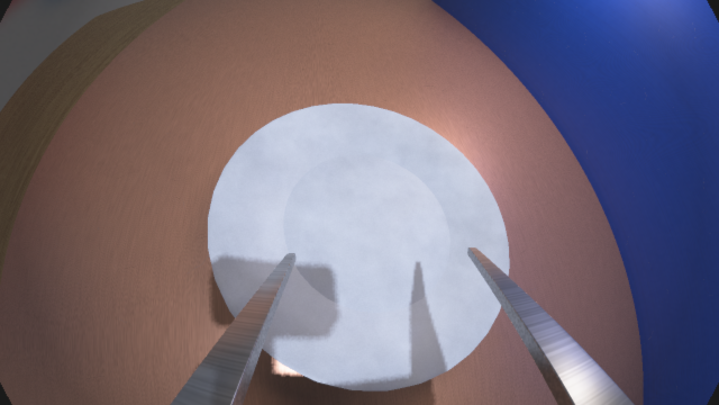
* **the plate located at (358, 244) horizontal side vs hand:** left
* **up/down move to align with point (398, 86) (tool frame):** 11.0 centimetres up
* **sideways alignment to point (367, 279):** 0.6 centimetres to the left
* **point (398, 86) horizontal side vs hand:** right
